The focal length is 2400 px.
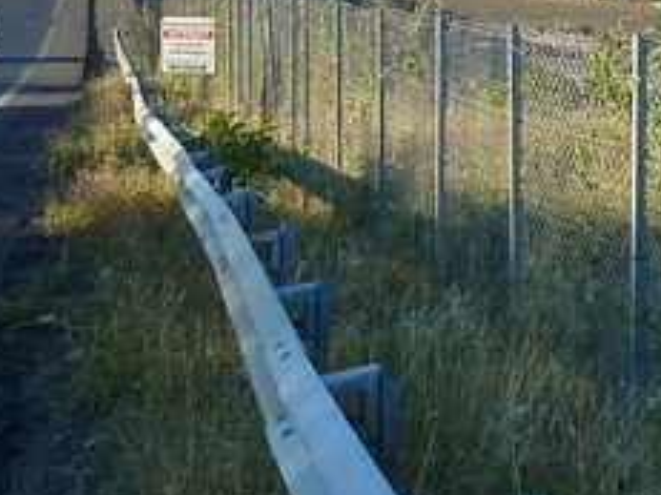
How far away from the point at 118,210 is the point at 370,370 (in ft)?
31.4

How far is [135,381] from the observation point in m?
9.14

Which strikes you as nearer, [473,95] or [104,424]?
[104,424]

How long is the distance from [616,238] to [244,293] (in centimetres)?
410

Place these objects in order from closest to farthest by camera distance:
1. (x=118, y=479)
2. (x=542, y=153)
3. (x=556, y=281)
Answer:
(x=118, y=479), (x=556, y=281), (x=542, y=153)

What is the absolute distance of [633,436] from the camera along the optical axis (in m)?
6.52

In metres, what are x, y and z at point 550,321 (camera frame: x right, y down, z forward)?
(0.90, 0.30, 9.77)

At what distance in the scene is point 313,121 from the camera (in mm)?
20427

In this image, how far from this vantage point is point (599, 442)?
21.3 ft

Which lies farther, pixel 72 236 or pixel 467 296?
pixel 72 236

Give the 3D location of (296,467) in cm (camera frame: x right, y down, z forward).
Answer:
(-8, 49, 533)

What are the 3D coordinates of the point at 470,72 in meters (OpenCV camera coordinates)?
(0.85, -1.06, 14.56)

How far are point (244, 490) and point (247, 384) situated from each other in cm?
200

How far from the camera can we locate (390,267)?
11.8 m

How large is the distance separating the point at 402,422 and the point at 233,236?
2.15 meters

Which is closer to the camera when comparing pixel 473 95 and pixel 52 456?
pixel 52 456

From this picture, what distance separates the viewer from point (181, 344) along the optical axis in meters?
9.45

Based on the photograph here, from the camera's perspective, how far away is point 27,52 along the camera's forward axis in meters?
54.2

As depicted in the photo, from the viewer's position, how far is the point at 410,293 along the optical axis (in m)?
10.5

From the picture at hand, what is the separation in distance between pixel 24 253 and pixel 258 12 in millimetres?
10995

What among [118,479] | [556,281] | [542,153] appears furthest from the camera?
[542,153]

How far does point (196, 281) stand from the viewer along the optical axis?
457 inches

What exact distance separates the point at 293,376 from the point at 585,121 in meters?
6.63
